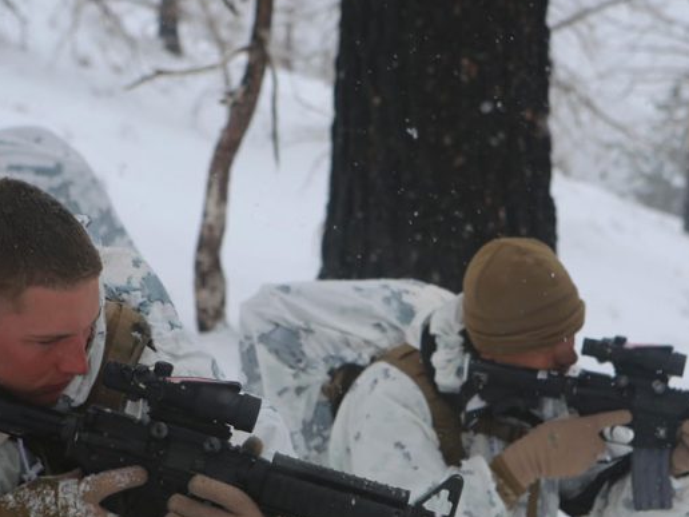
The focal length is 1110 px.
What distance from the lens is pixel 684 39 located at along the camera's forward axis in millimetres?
21832

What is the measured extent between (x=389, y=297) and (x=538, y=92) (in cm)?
121

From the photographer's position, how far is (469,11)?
3736 millimetres

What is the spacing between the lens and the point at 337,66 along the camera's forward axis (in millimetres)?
3953

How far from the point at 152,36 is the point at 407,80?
1528 cm

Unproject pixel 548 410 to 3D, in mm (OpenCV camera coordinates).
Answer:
(532, 397, 2860)

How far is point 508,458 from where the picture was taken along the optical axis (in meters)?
2.58

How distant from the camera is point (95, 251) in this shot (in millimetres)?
2016

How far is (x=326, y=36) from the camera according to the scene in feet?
31.8

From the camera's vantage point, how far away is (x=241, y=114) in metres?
5.78

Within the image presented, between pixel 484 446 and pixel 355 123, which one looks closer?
pixel 484 446

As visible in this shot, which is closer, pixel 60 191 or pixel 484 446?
pixel 484 446

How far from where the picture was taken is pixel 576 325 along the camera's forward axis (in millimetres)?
2709

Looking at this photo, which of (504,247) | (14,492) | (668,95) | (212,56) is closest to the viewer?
(14,492)

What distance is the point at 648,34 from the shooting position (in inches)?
880

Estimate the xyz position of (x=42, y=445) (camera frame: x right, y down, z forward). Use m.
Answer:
(-0.55, 0.34, 2.05)

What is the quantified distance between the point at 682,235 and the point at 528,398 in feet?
62.2

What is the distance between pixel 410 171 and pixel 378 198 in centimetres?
15

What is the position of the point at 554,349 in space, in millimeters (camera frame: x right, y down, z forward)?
(520, 224, 2714)

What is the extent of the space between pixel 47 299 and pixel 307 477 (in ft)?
1.76

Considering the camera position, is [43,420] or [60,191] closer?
[43,420]

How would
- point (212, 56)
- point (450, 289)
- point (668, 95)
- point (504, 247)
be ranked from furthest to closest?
point (668, 95) → point (212, 56) → point (450, 289) → point (504, 247)

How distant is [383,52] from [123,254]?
162cm
